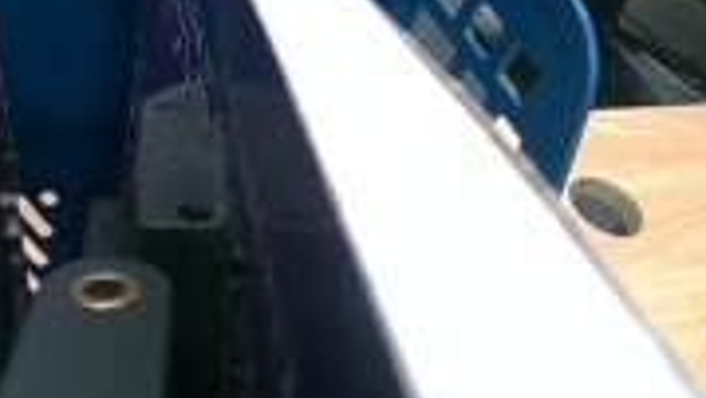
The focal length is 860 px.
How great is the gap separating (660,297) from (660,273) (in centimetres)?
2.0

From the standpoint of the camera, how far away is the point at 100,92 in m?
0.259

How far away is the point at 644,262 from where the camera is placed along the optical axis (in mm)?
587

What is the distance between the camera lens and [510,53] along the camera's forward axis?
0.235 m

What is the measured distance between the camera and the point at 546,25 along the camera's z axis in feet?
0.729

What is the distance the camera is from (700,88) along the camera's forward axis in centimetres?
178.0

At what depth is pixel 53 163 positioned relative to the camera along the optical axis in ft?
0.909

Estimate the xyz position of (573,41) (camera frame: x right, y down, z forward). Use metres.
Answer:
(0.051, -0.038, 0.215)

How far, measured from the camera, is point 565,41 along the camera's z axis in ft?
0.713

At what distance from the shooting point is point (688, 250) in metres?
0.608

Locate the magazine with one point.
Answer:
(427,226)

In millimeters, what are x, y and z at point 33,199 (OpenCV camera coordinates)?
(-111, 1, 287)
